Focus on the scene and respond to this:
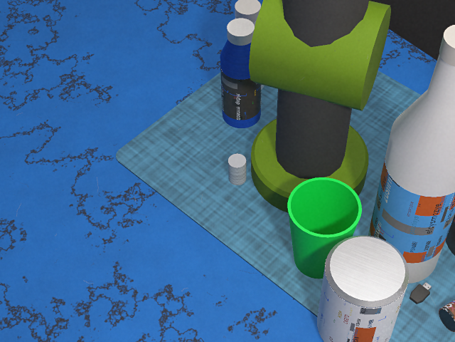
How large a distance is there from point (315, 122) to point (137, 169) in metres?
0.237

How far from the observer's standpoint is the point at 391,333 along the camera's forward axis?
2.411ft

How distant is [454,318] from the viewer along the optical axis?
29.02 inches

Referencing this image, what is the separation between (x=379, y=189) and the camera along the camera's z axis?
725mm

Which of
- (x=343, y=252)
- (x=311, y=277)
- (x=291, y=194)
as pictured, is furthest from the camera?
(x=311, y=277)

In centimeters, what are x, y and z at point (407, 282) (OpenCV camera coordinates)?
(15.7, 9.7, 66.9)

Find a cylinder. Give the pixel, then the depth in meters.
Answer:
(237, 169), 0.851 meters

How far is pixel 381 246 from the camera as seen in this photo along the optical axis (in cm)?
68.9

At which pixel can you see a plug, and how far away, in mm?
(420,293), 776 mm

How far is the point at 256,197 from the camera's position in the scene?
0.863 meters

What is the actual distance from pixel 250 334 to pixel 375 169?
0.253 meters

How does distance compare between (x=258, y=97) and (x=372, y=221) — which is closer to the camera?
(x=372, y=221)

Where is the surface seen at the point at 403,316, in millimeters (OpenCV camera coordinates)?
(177, 146, 767)

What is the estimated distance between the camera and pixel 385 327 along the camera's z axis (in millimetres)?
696

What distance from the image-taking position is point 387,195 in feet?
2.324

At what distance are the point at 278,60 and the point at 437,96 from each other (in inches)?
6.13

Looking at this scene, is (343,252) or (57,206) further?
(57,206)

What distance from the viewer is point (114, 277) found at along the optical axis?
2.640 feet

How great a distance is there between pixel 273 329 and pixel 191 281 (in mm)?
101
